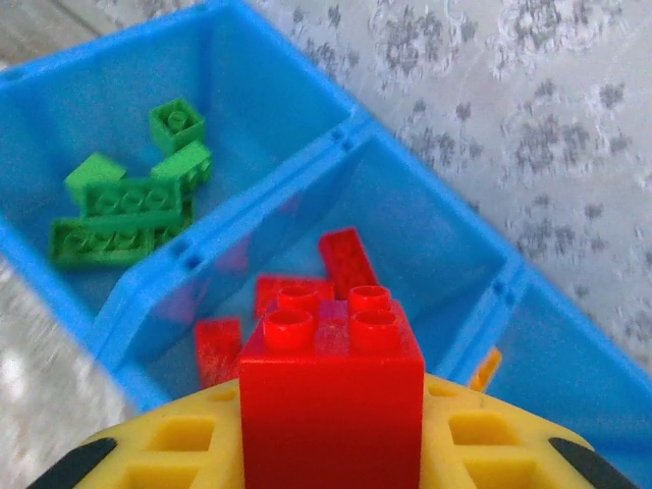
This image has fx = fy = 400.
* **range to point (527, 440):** 6.1 centimetres
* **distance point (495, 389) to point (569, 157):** 20.8 centimetres
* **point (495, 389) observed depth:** 35.2 centimetres
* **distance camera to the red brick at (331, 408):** 6.3 centimetres
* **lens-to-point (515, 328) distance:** 30.9 centimetres
